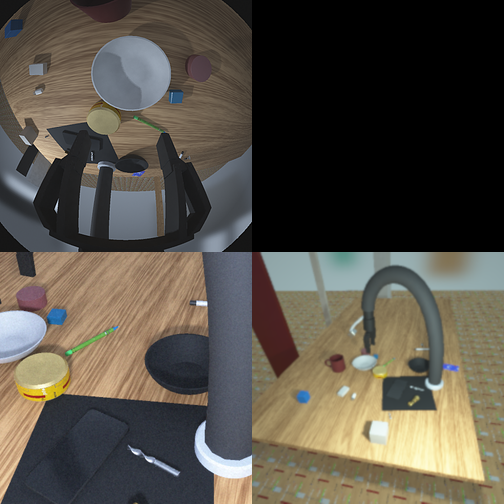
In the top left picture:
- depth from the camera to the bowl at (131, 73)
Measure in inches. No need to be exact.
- 7 inches
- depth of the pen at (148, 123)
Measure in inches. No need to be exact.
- 10 inches
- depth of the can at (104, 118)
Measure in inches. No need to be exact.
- 9 inches
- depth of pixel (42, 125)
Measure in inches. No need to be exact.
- 12 inches
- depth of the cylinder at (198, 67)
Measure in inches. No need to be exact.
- 5 inches
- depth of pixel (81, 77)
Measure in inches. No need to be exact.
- 7 inches
